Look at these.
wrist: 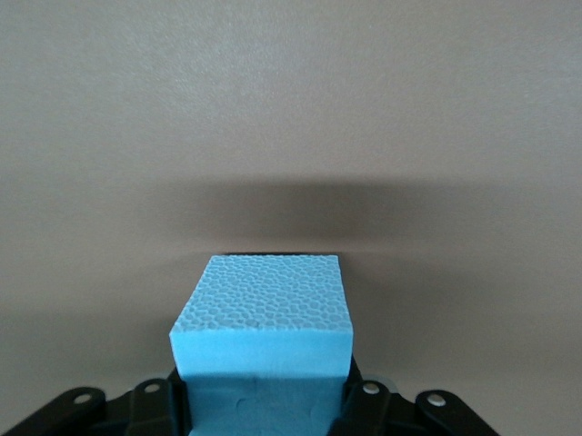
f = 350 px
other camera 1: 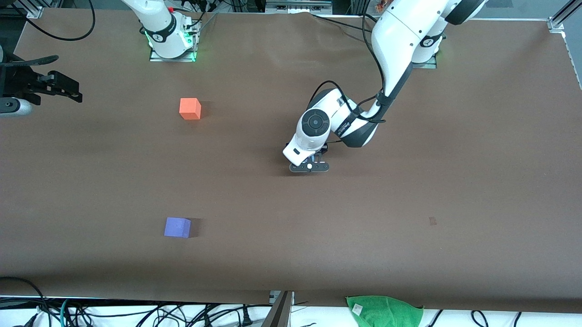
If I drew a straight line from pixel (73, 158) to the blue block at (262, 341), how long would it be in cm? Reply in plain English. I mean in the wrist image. A straight line from pixel (73, 158) to the blue block at (262, 341) would be 11.8 cm long.
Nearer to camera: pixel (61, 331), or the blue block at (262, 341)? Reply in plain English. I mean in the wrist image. Comparing pixel (61, 331) and the blue block at (262, 341), the smaller distance from the camera belongs to the blue block at (262, 341).
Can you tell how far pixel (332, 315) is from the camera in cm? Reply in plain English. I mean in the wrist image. Pixel (332, 315) sits 12.1 cm from the camera.
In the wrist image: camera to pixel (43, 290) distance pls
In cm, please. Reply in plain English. Pixel (43, 290) lies at roughly 17.2 cm from the camera.
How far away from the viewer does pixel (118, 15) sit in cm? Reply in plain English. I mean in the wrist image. The range from the camera to pixel (118, 15) is 14.2 cm.
